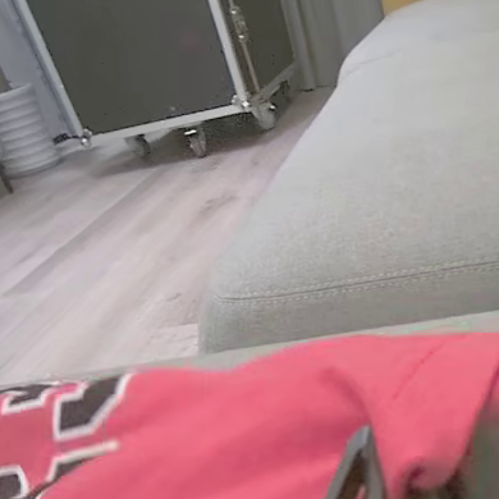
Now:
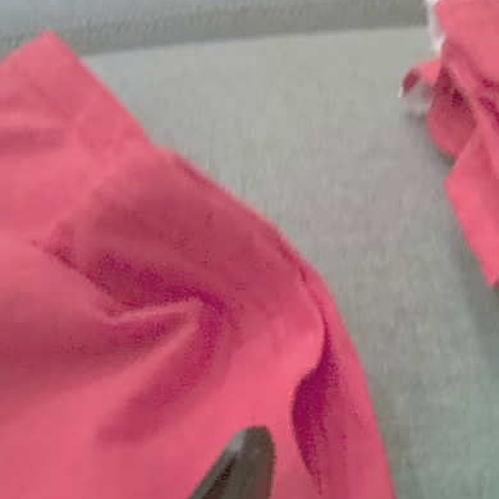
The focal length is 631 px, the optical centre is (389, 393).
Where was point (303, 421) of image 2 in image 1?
out of view
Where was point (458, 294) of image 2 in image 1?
out of view
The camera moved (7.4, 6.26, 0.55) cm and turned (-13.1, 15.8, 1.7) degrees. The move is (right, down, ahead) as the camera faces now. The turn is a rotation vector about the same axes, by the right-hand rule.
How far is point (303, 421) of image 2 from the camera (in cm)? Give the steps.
In image 1: out of view, so can't triangulate
Depth ≈ 13.3 cm
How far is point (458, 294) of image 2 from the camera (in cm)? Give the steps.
In image 1: out of view, so can't triangulate
Depth ≈ 17.5 cm
